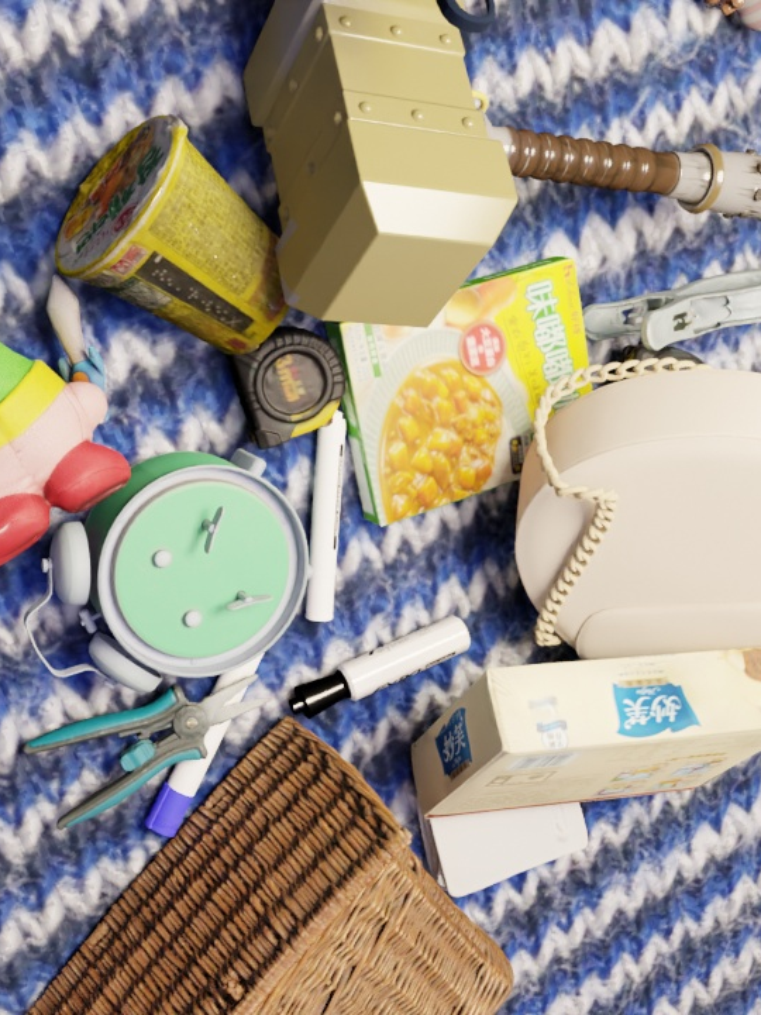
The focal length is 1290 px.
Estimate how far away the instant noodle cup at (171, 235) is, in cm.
69.7
